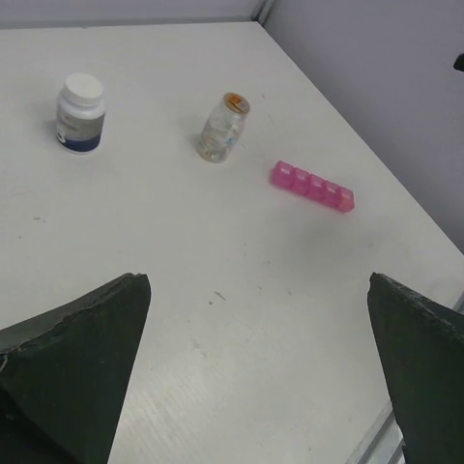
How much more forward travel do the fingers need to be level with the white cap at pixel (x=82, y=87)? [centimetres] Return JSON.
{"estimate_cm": 29.6}
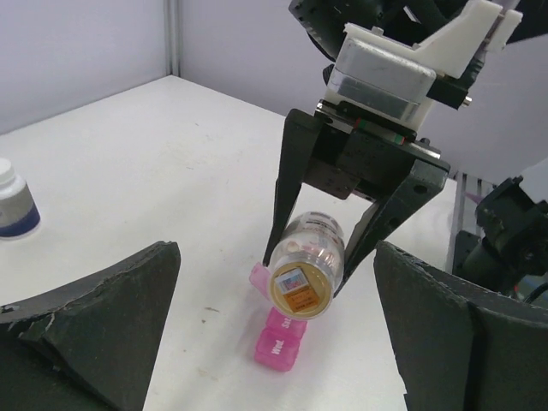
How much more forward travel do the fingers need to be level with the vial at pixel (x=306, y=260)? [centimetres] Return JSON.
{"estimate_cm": 2.0}
